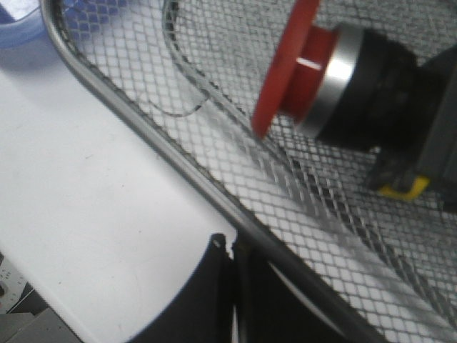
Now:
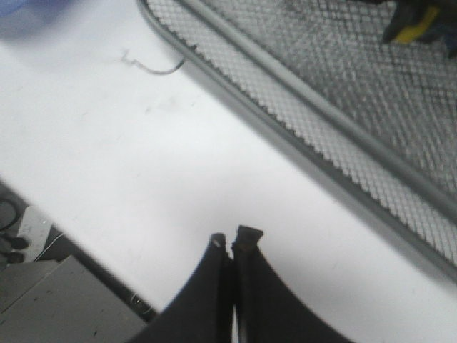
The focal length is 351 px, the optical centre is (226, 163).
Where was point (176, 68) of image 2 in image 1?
[193, 111]
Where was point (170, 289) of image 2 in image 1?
out of view
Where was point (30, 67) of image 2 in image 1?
[35, 101]
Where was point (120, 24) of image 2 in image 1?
[137, 63]
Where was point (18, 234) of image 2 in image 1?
out of view
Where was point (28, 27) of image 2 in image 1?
[39, 60]
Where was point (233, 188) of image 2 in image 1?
hidden
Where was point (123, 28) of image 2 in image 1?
[141, 68]
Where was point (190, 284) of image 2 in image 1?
on the gripper
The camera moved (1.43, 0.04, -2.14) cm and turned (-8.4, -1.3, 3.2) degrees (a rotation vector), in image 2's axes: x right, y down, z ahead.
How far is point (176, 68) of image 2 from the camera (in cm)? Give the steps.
Match in image 1: (193, 111)
Lens distortion: small
Without the rotation = (193, 111) rotated by (8.4, 1.3, -3.2) degrees = (196, 59)
Disparity in x = 196 - 176 = 20 px
Pixels from centre = 196 - 226 = -30 px
Depth = (focal length · move right - pixels from centre · move ahead) / disparity = (351 · 1.43 - (-30) · (-2.14)) / 20 = (501.93 - 64.2) / 20 = 437.73 / 20 = 21.9 cm
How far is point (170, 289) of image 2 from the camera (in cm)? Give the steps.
Match in image 1: out of view, so can't triangulate
Depth ≈ 21.3 cm
